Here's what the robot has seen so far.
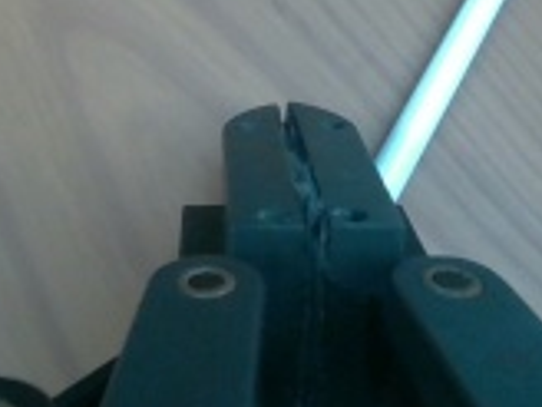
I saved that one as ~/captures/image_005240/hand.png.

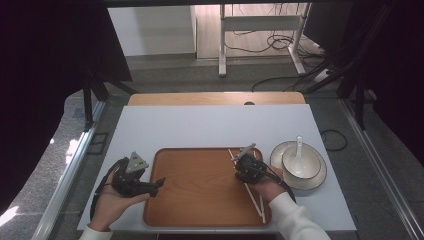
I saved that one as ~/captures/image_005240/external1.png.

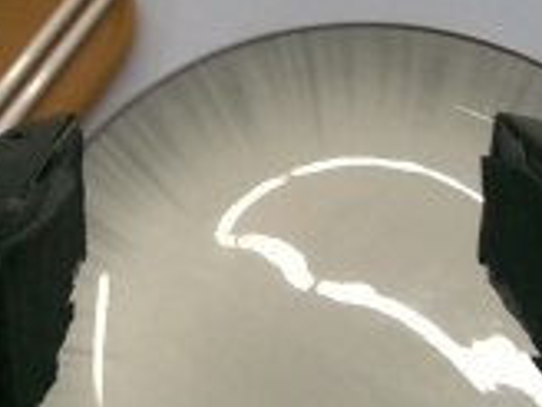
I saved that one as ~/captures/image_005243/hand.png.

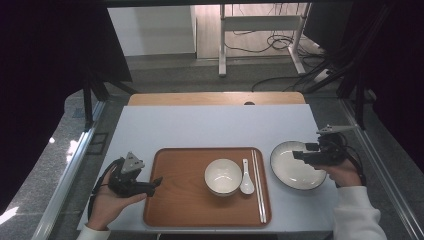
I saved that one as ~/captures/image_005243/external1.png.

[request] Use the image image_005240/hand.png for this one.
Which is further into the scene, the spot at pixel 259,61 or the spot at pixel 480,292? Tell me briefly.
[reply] The spot at pixel 259,61 is the farther one.
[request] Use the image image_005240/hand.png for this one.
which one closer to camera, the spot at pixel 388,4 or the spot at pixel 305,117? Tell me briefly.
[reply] The spot at pixel 305,117, I think.
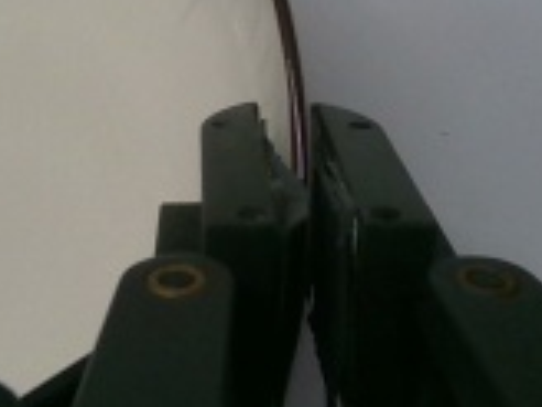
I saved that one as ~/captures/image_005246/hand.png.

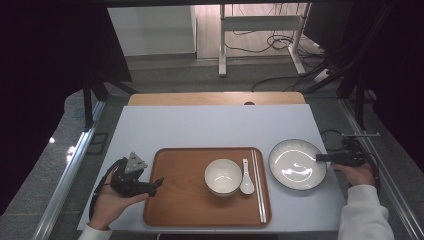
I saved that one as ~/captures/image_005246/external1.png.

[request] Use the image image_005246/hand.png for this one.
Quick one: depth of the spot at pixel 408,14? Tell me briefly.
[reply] Roughly 13.7 cm.
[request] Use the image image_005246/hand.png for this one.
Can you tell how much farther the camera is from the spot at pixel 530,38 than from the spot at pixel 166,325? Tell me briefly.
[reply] Around 6.2 cm, I think.
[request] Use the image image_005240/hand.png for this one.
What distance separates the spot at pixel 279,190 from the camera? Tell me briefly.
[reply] The depth is 8.0 cm.
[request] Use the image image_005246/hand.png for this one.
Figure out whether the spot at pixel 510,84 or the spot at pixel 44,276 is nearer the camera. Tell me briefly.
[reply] I'd say the spot at pixel 510,84.
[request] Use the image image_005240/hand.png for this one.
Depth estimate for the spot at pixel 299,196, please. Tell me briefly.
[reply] Around 8.1 cm.
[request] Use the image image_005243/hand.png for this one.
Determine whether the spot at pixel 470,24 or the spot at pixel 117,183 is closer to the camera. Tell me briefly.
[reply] The spot at pixel 117,183.
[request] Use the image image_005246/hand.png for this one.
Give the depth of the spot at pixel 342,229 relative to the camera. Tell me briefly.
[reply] Close to 8.1 cm.
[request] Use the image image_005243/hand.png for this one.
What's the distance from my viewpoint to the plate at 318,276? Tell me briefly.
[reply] It's roughly 20.3 cm from the lens.
